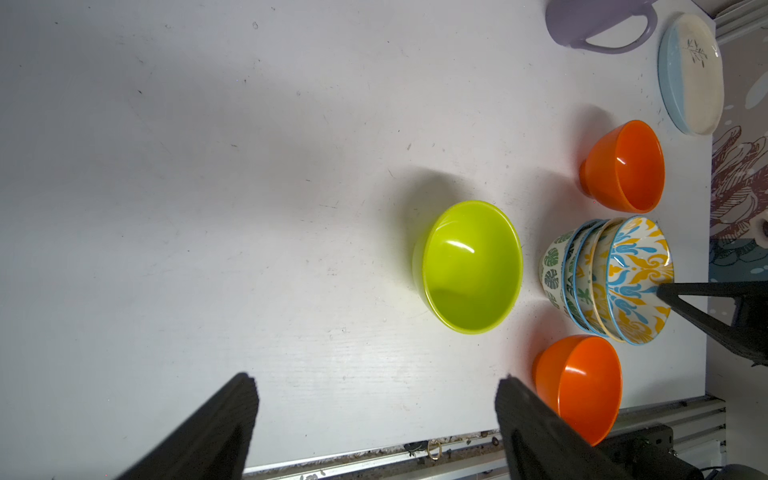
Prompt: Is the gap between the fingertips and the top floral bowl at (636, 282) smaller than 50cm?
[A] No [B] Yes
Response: [B]

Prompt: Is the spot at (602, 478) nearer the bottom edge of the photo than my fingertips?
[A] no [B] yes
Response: [B]

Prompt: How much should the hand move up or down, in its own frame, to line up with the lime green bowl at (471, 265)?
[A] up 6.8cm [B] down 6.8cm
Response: [B]

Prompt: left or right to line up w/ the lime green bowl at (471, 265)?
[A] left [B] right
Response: [B]

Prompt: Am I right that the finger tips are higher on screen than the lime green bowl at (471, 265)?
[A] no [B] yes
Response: [A]

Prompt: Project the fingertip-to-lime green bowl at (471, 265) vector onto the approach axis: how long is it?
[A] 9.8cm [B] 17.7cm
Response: [B]

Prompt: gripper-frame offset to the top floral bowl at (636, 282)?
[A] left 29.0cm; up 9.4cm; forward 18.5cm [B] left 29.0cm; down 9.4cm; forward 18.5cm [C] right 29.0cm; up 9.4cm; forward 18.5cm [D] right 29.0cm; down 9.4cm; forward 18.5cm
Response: [D]

